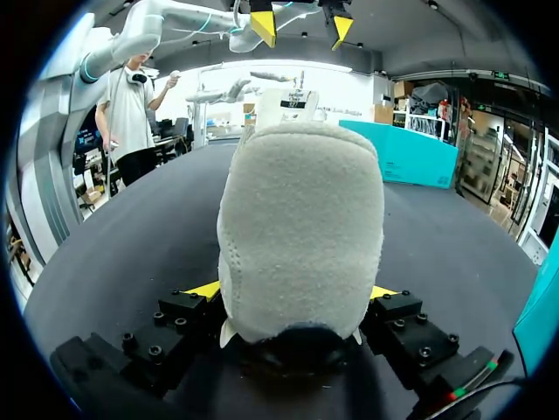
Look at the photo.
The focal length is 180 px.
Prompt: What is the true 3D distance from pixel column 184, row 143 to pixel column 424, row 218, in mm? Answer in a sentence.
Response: A string stretched from pixel column 184, row 143 to pixel column 424, row 218 would measure 2552 millimeters.

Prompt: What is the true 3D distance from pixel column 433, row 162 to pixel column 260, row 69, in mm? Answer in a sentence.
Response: A string stretched from pixel column 433, row 162 to pixel column 260, row 69 would measure 1521 millimeters.

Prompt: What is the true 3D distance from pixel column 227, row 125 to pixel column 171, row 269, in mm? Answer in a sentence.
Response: A string stretched from pixel column 227, row 125 to pixel column 171, row 269 would measure 4579 millimeters.

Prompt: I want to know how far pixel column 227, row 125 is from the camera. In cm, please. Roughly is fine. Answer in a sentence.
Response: The z-distance from the camera to pixel column 227, row 125 is 388 centimeters.

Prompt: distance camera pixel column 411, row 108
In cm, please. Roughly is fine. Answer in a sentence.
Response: The distance between the lens and pixel column 411, row 108 is 274 centimeters.

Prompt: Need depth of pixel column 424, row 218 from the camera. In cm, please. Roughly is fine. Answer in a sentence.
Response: Along the camera's viewing axis, pixel column 424, row 218 is 26 centimeters out.

